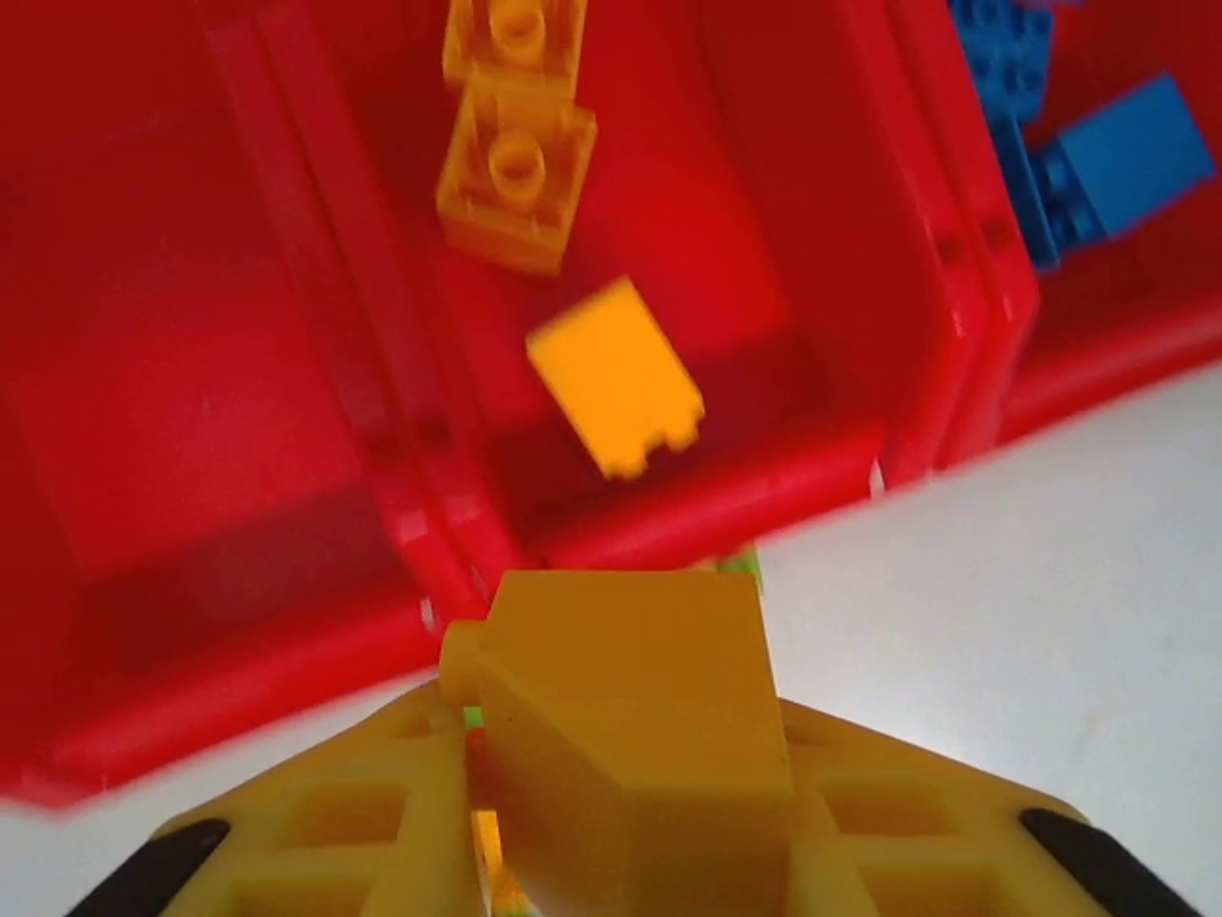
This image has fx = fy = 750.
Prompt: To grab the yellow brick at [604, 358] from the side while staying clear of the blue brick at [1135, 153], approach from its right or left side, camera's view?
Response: left

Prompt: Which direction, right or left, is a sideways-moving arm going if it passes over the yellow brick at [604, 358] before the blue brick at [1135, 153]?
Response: right

